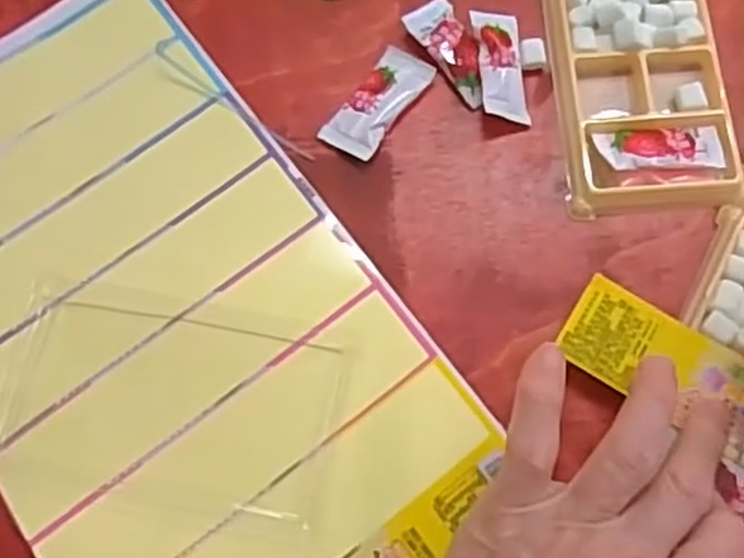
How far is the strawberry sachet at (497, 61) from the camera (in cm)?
38.9
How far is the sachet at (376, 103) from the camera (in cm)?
38.8
